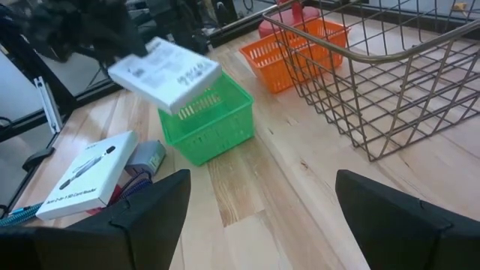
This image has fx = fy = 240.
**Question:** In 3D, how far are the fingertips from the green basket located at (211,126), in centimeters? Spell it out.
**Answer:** eighteen centimetres

